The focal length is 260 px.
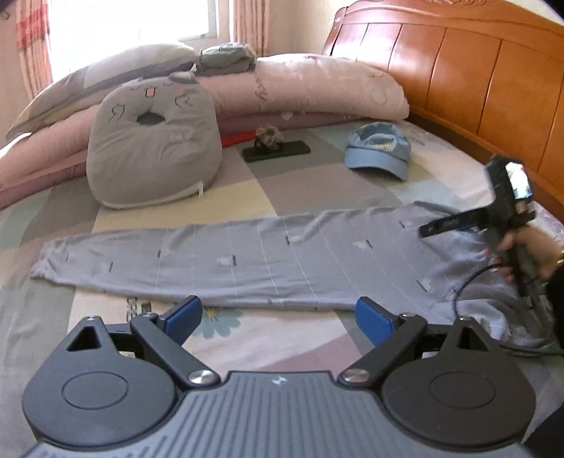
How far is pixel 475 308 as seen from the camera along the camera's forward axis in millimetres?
250

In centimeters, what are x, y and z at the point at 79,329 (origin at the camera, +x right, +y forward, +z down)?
(-7.5, 7.3, 3.4)

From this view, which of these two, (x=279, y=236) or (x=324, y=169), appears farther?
(x=324, y=169)

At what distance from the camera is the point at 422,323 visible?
8.7cm

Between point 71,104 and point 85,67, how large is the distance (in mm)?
125

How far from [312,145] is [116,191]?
0.479m

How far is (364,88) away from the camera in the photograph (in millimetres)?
735

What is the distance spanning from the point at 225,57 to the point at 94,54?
6.519 feet

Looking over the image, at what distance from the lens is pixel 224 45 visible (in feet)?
1.997

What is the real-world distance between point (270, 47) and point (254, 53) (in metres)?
1.712

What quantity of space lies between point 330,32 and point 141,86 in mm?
1396

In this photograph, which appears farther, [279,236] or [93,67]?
[93,67]

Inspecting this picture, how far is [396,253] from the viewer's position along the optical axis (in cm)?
35.4

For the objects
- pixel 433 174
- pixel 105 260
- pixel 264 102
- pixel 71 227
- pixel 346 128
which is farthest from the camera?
pixel 346 128

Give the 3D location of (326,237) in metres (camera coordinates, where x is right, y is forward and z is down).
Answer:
(0.070, 0.384, 0.000)

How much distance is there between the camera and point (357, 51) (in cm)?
110.5

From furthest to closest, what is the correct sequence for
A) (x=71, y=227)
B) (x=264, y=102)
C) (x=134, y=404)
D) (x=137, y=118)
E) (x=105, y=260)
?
1. (x=264, y=102)
2. (x=137, y=118)
3. (x=71, y=227)
4. (x=105, y=260)
5. (x=134, y=404)

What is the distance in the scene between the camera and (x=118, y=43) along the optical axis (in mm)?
1467

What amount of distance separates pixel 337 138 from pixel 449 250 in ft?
1.549

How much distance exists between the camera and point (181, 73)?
0.517 metres

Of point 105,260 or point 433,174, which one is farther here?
point 433,174

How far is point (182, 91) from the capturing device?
497mm

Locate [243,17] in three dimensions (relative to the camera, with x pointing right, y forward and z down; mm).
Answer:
(-293, 1584, -1817)
